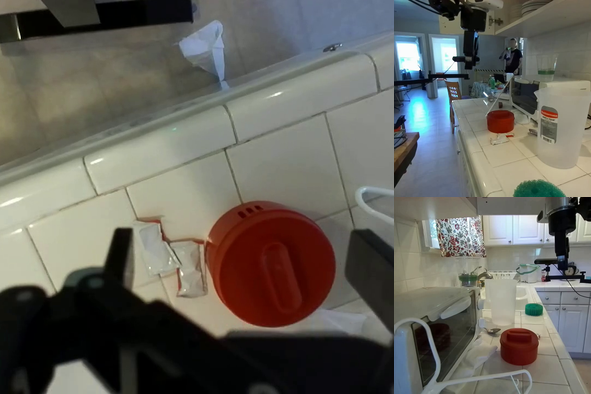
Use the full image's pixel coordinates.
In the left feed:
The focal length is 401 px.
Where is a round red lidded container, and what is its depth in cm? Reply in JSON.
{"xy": [273, 268], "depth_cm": 37.7}
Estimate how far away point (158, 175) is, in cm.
41.7
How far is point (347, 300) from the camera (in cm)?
47.3
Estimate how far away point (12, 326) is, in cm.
9.5
